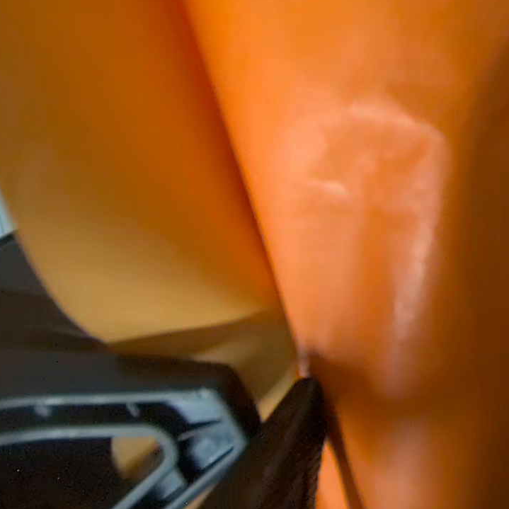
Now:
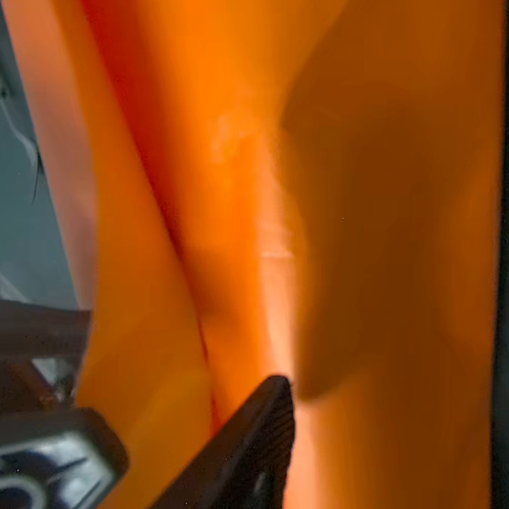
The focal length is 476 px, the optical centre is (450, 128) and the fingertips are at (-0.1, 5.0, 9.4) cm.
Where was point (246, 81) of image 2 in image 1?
[404, 55]
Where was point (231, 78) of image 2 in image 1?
[376, 45]
